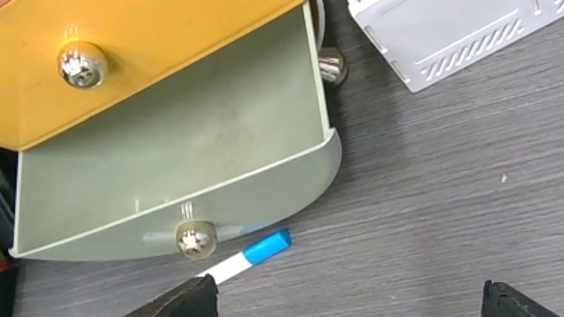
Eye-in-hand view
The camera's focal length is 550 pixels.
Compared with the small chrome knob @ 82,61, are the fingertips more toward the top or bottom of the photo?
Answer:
bottom
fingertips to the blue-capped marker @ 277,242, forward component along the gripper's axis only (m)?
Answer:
0.134
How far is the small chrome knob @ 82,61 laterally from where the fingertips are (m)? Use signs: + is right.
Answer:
-0.126
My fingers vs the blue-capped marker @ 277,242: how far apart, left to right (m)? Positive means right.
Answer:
-0.047
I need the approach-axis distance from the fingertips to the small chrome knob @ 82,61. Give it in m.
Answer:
0.142
